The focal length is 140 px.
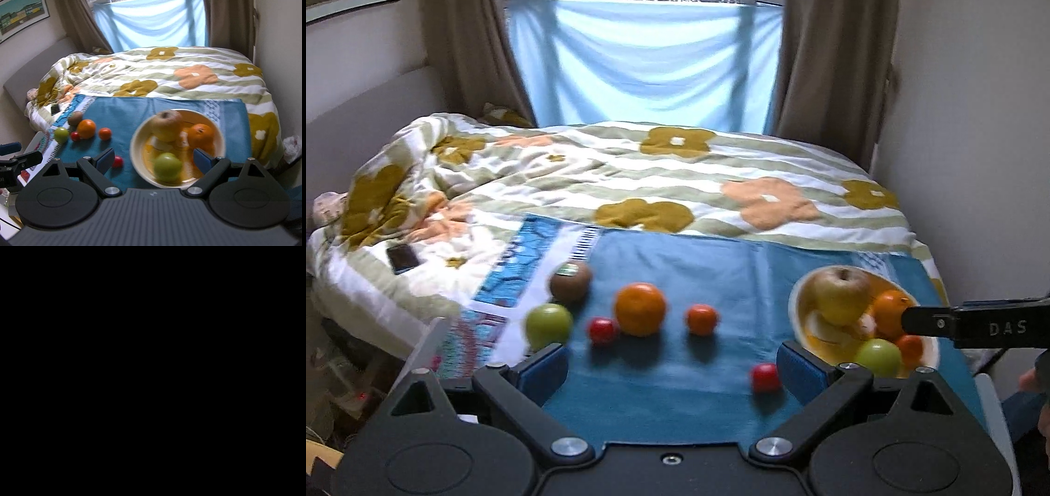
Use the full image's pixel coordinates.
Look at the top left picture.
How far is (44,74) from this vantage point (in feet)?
3.712

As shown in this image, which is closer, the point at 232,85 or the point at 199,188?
the point at 199,188

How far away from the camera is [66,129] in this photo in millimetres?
387

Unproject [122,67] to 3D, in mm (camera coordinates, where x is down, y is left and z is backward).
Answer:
(-411, 253, -1116)

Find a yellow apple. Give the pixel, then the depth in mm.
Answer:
(167, 126), 292 mm

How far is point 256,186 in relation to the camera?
0.050 metres

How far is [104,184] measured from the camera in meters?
0.063

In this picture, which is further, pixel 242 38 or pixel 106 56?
pixel 106 56

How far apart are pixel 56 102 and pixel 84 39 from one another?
108.9cm

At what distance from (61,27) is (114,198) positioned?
212.5 centimetres

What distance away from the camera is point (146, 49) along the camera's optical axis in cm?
128.0

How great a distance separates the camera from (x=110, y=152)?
11.9cm

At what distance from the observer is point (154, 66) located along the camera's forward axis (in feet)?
3.361

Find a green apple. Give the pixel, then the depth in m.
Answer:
(167, 166), 0.235 m

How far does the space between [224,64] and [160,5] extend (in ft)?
3.217

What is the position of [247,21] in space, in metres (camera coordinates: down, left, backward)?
(-0.901, -0.895, -0.872)

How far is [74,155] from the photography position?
0.352m

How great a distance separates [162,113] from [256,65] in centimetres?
131.0

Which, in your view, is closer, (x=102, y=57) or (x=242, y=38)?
(x=242, y=38)
